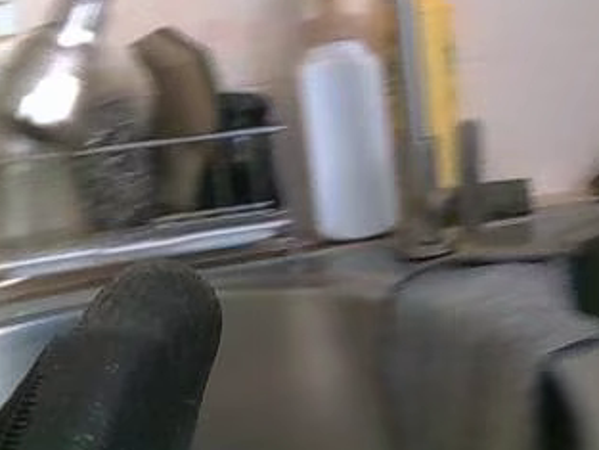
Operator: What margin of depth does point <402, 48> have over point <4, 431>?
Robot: Around 39.7 centimetres deeper.
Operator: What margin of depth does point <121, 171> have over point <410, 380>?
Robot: Around 9.0 centimetres deeper.
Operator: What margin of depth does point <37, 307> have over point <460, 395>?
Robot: Around 11.4 centimetres deeper.
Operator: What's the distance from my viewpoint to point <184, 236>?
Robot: It's about 49.8 centimetres away.
